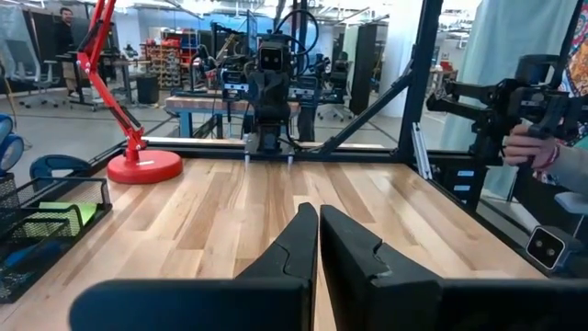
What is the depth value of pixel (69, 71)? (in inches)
187.8
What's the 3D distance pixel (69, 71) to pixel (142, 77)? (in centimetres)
121.6
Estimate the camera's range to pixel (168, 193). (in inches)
21.9
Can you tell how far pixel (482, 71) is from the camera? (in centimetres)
255.7
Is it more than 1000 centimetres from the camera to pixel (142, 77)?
nope
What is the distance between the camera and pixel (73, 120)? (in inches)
167.6
